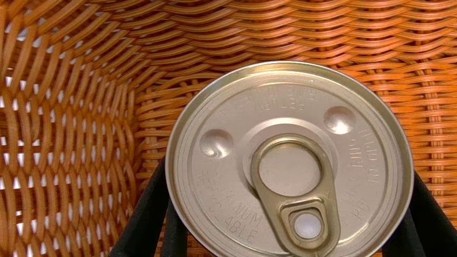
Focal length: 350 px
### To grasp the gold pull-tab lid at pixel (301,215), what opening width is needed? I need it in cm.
2.0 cm

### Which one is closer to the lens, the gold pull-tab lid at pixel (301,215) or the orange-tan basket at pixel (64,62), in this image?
the gold pull-tab lid

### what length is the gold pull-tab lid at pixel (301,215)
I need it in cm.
3.4 cm

